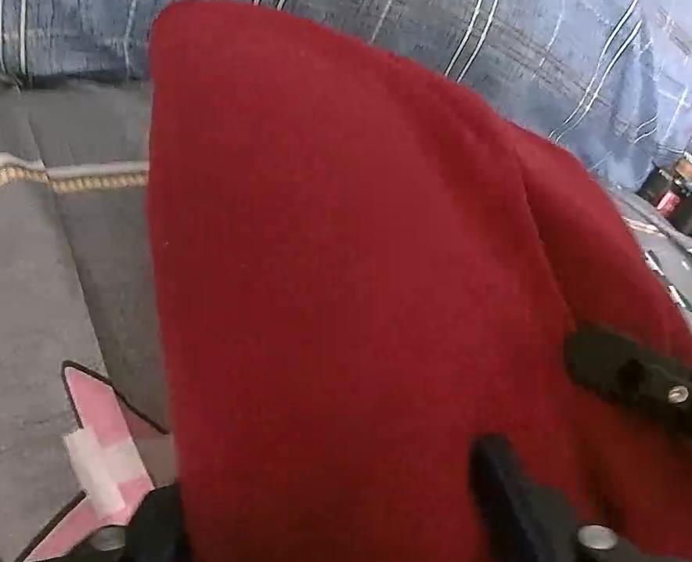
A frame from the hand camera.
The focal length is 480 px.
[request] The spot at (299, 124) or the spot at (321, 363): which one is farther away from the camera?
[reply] spot at (299, 124)
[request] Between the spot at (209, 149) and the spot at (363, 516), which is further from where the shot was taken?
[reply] spot at (209, 149)
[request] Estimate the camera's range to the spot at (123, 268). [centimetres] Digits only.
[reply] 14.5
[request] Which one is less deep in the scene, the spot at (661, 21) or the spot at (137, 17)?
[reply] spot at (137, 17)
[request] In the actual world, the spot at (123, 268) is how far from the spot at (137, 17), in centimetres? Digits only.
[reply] 17.6
